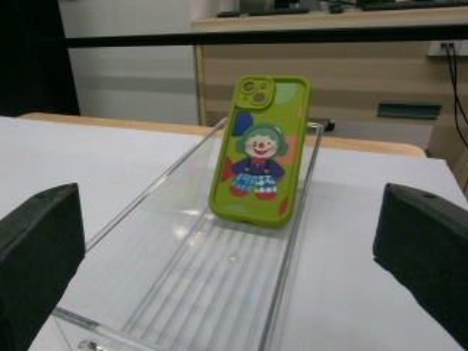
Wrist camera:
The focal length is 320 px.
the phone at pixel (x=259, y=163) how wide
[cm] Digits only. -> 7.5
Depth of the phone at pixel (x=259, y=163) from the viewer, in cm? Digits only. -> 29.1
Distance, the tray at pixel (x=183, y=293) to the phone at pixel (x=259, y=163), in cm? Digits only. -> 13.4
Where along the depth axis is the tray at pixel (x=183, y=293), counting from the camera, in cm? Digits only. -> 22.2
